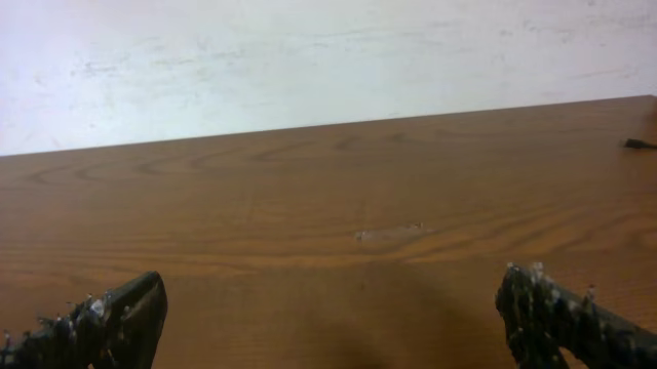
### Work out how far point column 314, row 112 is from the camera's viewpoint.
~0.609 m.

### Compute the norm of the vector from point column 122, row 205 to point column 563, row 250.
~0.532 m.

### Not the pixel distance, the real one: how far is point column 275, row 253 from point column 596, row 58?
~0.610 m.

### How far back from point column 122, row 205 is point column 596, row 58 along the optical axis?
~0.085 m.

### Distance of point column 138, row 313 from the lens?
~0.081 m.

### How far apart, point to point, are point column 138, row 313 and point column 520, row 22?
~0.632 m.

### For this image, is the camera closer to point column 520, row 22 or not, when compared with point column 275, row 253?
No.

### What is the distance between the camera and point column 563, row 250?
~0.314 m.

